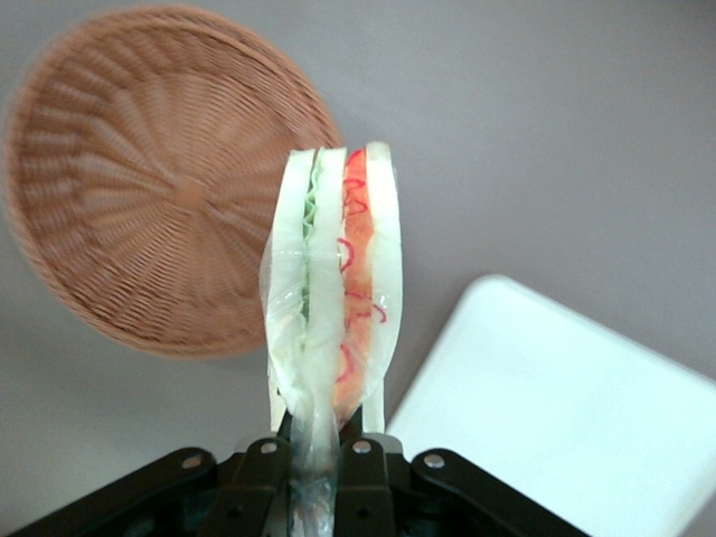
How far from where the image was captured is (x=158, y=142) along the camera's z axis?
1.293 ft

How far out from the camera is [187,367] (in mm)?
460

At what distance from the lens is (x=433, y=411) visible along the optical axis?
18.71 inches

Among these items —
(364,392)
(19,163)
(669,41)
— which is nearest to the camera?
(364,392)

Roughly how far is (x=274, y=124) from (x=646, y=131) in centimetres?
35.1

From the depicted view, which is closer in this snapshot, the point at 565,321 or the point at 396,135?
the point at 396,135

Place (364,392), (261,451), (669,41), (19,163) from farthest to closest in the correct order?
(669,41) > (19,163) > (364,392) > (261,451)

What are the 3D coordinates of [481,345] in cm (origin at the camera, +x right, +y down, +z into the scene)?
(12.7, 7.5, 45.8)

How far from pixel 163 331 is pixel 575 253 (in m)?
0.412

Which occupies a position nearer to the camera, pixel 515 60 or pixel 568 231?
pixel 515 60

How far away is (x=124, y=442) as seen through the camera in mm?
480

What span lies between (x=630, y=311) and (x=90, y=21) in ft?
1.827

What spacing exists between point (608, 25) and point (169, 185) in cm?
42.6

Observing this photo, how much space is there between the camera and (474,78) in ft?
1.305

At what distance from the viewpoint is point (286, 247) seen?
0.150 m

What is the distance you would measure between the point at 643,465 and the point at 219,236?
53.6 centimetres

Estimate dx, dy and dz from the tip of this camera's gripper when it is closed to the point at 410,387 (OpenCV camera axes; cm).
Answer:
(6.5, 7.1, 30.7)

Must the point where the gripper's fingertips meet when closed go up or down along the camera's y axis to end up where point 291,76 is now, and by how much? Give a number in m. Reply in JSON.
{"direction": "up", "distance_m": 0.207}

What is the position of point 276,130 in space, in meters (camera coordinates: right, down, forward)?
(-0.076, -0.130, 0.392)

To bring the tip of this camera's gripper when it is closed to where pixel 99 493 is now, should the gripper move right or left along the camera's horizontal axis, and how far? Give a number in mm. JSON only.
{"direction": "left", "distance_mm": 48}

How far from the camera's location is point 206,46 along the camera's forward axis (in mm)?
350

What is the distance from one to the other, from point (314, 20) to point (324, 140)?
121mm

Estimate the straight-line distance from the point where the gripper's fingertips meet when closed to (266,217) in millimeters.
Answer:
280

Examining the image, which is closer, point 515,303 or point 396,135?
point 396,135

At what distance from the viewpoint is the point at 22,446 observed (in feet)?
1.567

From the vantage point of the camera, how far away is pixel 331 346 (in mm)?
140

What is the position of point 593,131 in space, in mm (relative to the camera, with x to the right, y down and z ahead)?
(221, -136, 411)
